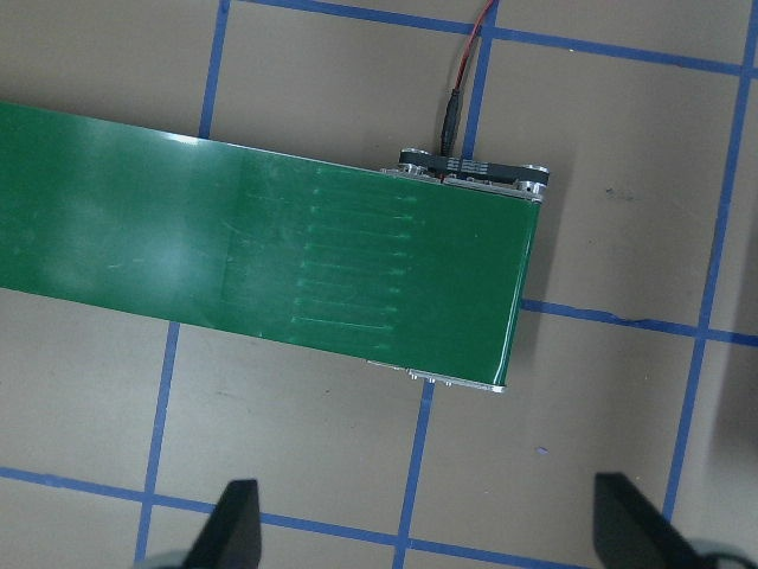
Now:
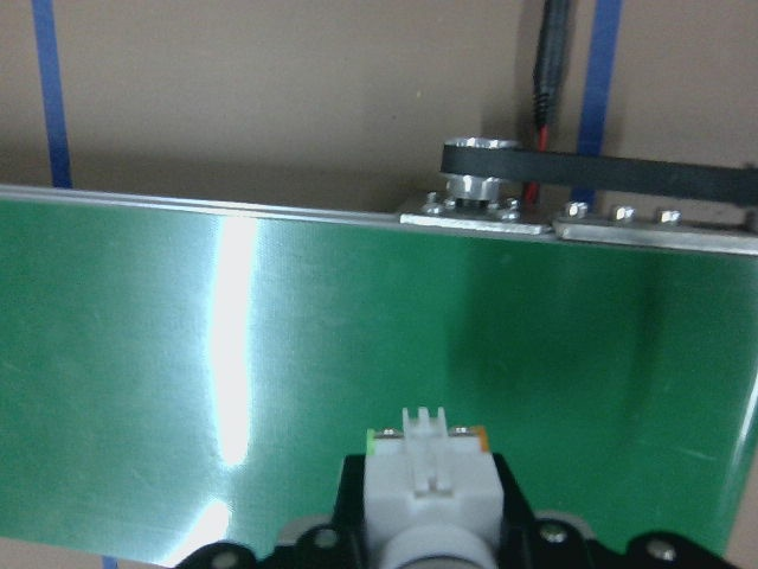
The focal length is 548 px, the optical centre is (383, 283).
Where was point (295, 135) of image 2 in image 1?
[326, 147]
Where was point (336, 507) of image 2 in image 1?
on the gripper
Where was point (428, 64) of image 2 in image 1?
[397, 123]
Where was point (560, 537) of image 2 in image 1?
on the gripper
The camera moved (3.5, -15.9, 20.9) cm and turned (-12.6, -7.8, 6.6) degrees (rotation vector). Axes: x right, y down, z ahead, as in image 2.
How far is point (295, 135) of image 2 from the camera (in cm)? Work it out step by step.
Match in image 1: (326, 147)
Lens distortion: small
Without the rotation = (326, 147) rotated by (12.6, 7.8, -6.6) degrees = (376, 15)
Disparity in y = 15 - 135 = -120 px
Pixels from centre = 15 - 283 = -268 px
Depth = (focal length * move down - pixels from centre * move ahead) / disparity = (548 * (-15.9) - (-268) * 20.9) / (-120) = (-8713.2 - (-5601.2)) / (-120) = -3112 / (-120) = 25.9 cm
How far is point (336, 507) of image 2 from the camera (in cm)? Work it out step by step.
Match in image 1: it moves with the camera, so can't triangulate
Estimated depth: about 12.7 cm
